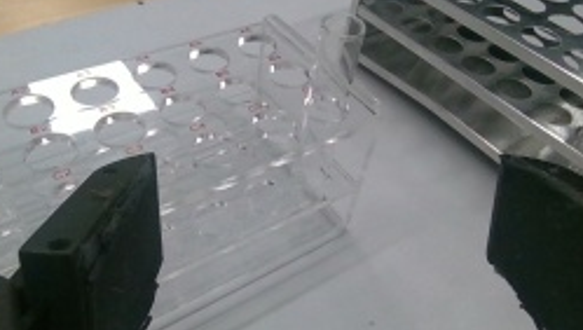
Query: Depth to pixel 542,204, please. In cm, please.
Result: I'd say 8.7 cm.
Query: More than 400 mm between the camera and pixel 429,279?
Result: No
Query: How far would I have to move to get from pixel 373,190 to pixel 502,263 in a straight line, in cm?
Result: About 16.9 cm apart.
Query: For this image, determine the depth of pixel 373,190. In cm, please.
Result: Looks like 26.7 cm.
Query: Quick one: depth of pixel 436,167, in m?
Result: It's 0.285 m away.
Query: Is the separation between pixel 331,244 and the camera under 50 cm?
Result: Yes
